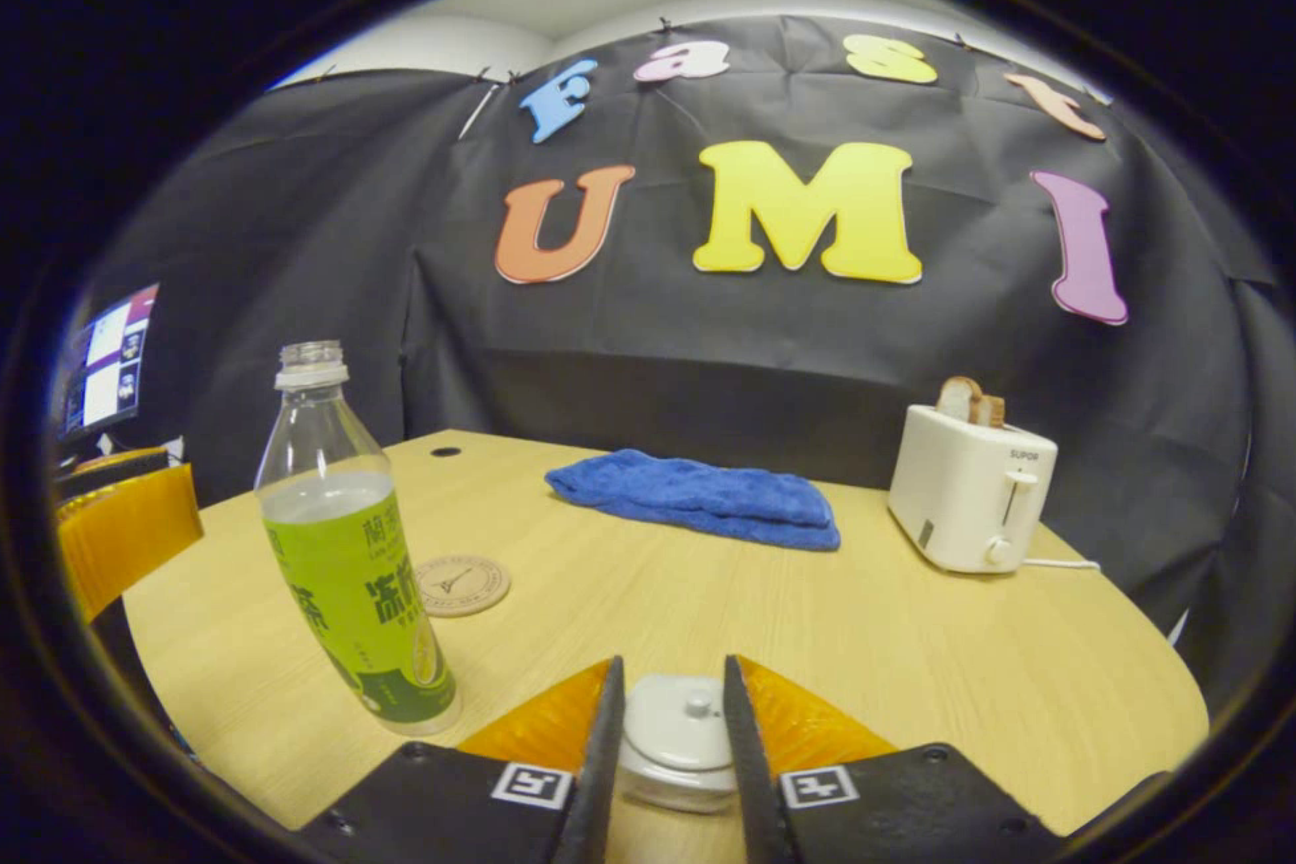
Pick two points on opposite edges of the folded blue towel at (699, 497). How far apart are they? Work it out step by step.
Physical size: about 35.2 cm
Opposite edges: (545, 473), (833, 518)
Apparent size = sqrt((833 - 545)^2 + (518 - 473)^2) = 291 px
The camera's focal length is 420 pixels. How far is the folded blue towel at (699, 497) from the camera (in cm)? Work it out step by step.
Depth = focal length * physical size / apparent size = 420 * 35.2 / 291 = 50.8 cm
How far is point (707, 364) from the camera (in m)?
0.639
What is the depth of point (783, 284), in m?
0.570
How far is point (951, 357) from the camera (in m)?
0.493
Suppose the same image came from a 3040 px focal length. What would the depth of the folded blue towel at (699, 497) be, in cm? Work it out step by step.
Depth = focal length * physical size / apparent size = 3040 * 35.2 / 291 = 367.7 cm
